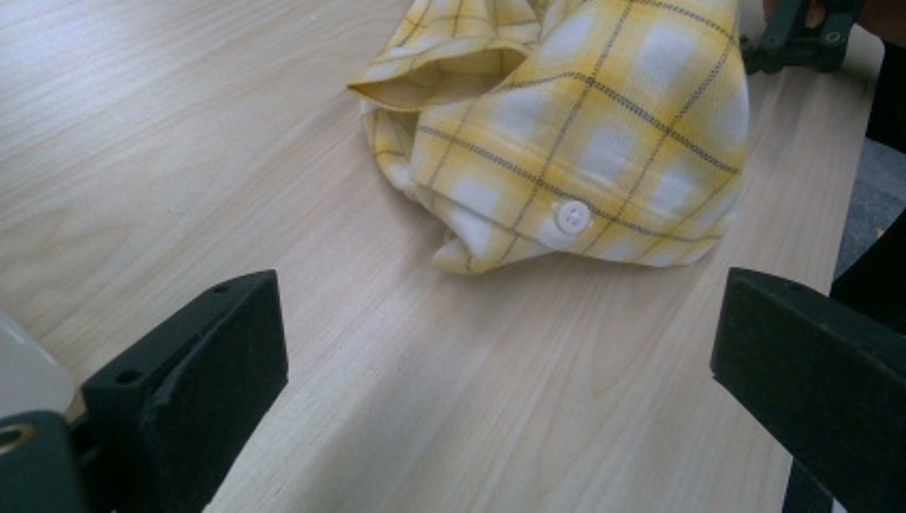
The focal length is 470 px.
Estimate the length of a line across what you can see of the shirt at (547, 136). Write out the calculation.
Actual size ≈ 13.6 cm
Opposite edges: (368, 136), (746, 136)
Size in pixels = 746 − 368 = 378 px
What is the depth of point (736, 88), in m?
0.13
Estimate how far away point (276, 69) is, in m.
0.21
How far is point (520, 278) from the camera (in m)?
0.18
